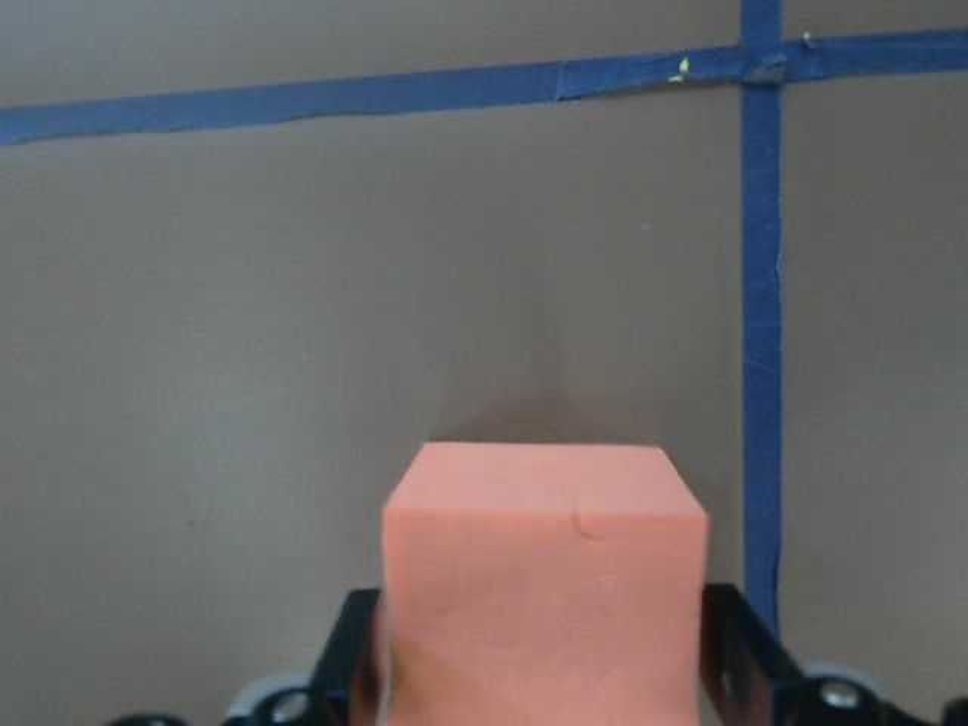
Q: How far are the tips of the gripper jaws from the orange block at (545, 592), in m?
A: 0.035
